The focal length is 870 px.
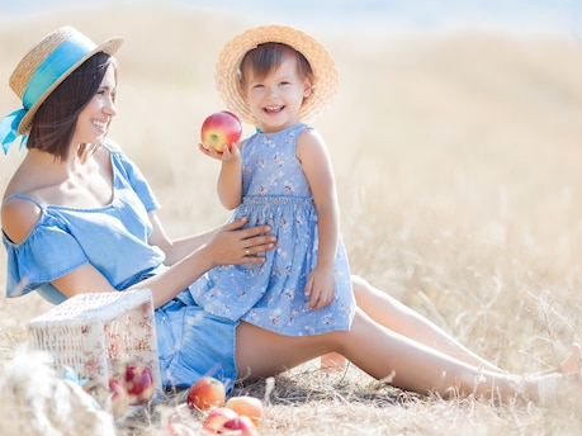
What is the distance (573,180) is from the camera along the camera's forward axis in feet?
48.4

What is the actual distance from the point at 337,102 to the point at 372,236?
1175 centimetres

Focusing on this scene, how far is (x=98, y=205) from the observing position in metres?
3.44

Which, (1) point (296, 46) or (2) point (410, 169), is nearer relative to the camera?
(1) point (296, 46)

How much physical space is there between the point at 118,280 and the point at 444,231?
8.96 ft

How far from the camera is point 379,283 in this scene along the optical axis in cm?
499

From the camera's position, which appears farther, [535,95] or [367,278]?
[535,95]

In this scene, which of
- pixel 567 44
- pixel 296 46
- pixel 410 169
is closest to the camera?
pixel 296 46

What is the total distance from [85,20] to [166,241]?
18.7 meters

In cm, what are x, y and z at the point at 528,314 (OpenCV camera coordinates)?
(121, 49, 442)

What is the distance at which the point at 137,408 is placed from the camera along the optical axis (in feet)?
9.69

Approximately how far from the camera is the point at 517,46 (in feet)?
99.5

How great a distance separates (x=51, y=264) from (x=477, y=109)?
1983 cm

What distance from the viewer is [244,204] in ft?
11.0

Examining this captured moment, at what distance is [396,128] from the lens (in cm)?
1567

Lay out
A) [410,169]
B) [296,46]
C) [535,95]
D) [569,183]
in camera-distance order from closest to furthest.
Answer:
1. [296,46]
2. [410,169]
3. [569,183]
4. [535,95]

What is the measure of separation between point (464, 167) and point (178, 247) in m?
9.89

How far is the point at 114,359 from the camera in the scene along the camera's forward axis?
3.04m

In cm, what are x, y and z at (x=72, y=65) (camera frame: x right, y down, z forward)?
(-81, -57, 324)

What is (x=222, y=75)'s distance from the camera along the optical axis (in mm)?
3506

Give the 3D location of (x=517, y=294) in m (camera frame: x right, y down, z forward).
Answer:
(1.16, 0.39, 4.43)

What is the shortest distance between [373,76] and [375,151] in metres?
13.2

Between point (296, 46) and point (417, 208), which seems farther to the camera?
point (417, 208)
